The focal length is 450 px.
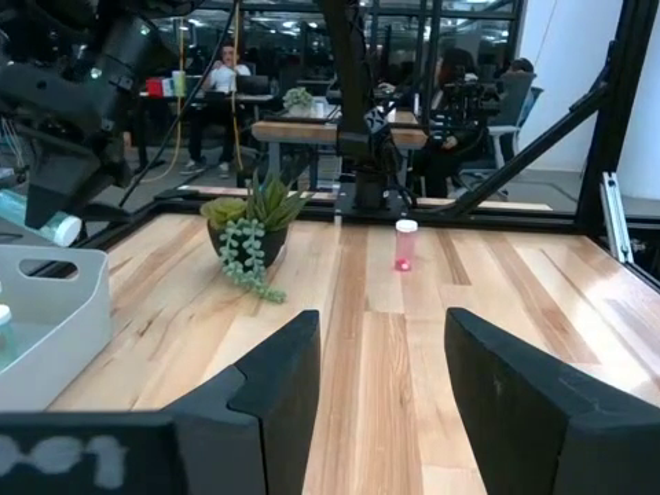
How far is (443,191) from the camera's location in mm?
2552

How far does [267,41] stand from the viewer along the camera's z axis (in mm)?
3690

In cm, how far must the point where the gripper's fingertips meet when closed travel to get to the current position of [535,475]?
4.9

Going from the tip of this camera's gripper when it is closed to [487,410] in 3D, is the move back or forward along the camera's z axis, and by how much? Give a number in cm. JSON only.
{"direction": "back", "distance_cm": 2.9}

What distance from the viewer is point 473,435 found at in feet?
0.284

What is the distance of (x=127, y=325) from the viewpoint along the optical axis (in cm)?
44.5

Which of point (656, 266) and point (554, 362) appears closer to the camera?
point (554, 362)

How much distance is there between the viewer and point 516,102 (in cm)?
237.8

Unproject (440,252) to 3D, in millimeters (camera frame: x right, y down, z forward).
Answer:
(161, 7, 642)

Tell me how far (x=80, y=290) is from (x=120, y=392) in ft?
0.411

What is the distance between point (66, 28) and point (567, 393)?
438mm

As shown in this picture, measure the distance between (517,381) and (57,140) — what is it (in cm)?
38.3

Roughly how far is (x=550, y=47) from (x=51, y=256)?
4.050 metres

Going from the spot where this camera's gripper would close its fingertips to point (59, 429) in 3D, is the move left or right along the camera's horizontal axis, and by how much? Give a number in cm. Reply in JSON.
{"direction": "left", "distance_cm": 3.6}

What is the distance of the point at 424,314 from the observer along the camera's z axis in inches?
18.82

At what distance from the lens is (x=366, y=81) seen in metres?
0.634

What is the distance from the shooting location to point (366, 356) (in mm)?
402

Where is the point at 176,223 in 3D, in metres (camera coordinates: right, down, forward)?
(-0.250, -0.039, 0.738)

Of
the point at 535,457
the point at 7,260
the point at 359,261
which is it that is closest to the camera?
the point at 535,457

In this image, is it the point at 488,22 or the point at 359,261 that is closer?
the point at 359,261

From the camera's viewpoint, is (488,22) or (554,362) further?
(488,22)

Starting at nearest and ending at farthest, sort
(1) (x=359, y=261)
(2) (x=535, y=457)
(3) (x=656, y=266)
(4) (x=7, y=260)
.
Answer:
1. (2) (x=535, y=457)
2. (4) (x=7, y=260)
3. (1) (x=359, y=261)
4. (3) (x=656, y=266)

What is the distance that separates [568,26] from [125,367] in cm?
414.8

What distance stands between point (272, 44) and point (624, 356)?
3801mm

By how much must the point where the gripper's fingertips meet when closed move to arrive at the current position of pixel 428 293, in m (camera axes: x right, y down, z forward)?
(0.103, 0.034, 0.415)

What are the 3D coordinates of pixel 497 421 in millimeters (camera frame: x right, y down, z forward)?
(29, 30, 76)

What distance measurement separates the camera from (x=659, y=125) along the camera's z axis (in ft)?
10.914
